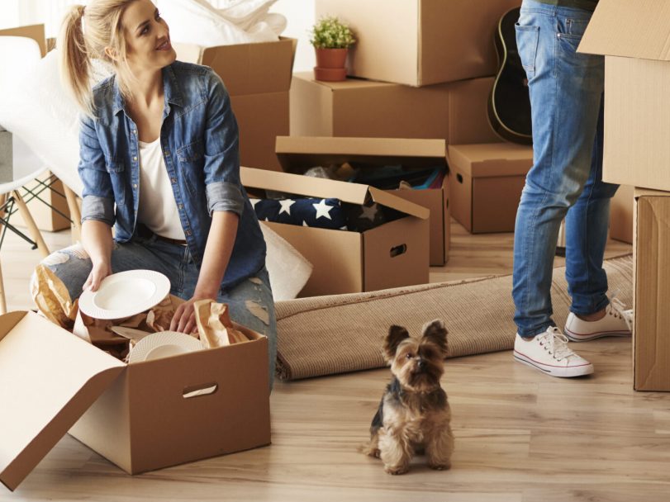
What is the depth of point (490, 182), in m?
3.674
